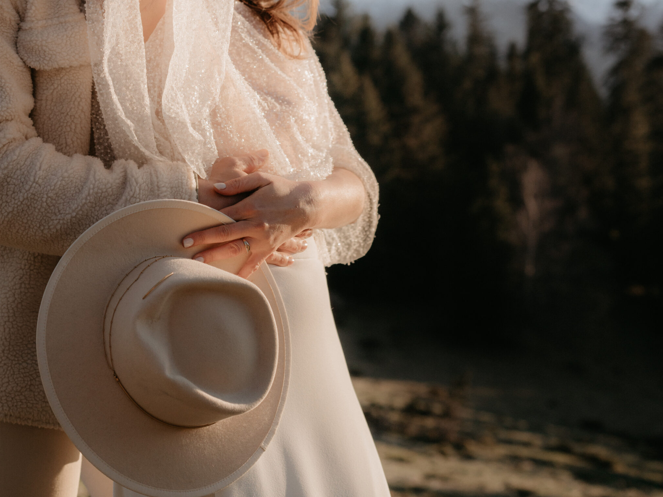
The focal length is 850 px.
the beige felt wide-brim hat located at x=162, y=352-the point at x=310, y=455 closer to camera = The beige felt wide-brim hat located at x=162, y=352.
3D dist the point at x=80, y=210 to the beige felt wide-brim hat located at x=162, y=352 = 205 millimetres.
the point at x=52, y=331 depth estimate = 981 millimetres.
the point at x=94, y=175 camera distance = 1035 millimetres.
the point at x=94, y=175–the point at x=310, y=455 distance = 478 millimetres.
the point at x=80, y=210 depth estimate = 1023 millimetres.
